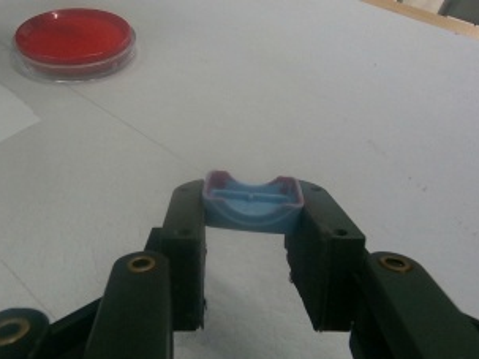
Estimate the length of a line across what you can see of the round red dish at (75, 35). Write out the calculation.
True size ≈ 7.5 cm
Opposite edges: (15, 36), (132, 36)
Size in pixels = 132 − 15 = 117 px
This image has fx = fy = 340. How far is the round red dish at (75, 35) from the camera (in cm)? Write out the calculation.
Depth = focal length × true size / size in pixels = 340 × 7.5 / 117 = 21.8 cm
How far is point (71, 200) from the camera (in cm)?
15.8
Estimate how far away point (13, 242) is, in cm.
14.1
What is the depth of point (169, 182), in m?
0.17
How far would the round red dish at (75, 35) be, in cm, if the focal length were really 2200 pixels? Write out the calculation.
Depth = focal length × true size / size in pixels = 2200 × 7.5 / 117 = 141.0 cm
